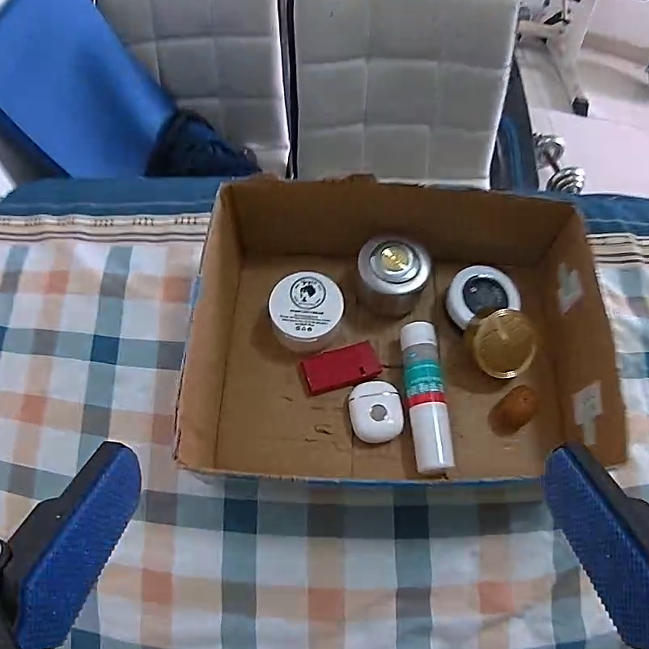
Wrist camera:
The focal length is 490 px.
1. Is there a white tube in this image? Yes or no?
yes
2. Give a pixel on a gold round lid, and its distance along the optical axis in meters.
(501, 343), 0.430 metres
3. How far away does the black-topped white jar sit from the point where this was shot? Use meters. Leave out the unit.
0.472
